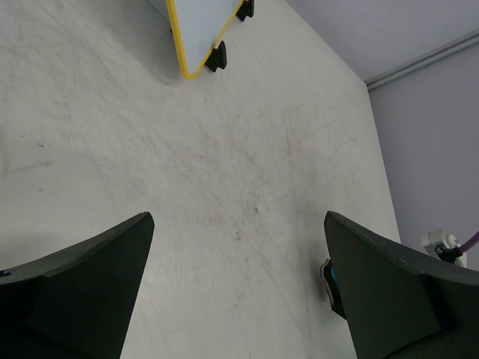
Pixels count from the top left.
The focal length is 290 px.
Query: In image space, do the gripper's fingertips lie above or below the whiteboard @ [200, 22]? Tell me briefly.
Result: In the image, the gripper's fingertips are below the whiteboard @ [200, 22].
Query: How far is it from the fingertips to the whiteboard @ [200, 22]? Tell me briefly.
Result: Approximately 24.8 cm.
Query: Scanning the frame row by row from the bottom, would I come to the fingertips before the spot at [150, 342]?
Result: No.
